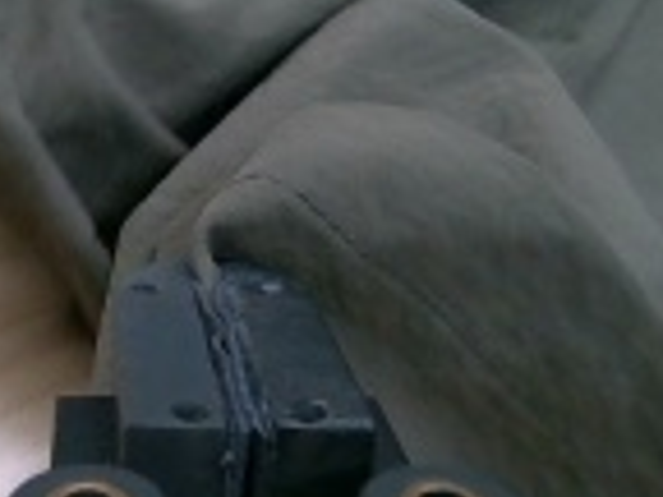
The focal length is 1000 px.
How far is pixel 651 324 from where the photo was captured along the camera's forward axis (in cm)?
11.8

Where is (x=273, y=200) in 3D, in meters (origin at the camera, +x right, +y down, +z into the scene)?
(-0.007, -0.006, 0.120)

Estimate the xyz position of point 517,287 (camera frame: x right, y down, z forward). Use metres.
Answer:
(0.020, 0.005, 0.122)

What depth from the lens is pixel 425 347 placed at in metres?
0.126

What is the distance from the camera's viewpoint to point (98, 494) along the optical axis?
7.1 cm

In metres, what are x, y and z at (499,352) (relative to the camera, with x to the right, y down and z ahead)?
(0.019, 0.012, 0.125)

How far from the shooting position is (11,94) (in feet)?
0.510

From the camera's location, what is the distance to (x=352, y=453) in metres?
0.082

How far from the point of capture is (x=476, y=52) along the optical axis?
17.2 cm

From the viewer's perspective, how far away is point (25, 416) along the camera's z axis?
0.160 meters

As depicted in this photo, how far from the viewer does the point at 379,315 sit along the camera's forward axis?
12.4 cm

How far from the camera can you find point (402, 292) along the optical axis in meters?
0.123
